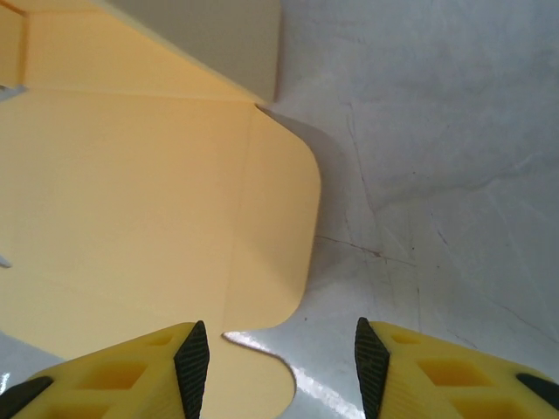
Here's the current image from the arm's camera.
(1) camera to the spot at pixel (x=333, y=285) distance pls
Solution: approximately 13.5 cm
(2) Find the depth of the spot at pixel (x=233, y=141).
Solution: approximately 14.8 cm
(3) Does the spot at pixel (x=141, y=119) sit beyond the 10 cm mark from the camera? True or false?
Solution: true
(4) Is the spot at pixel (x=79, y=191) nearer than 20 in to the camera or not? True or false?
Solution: true
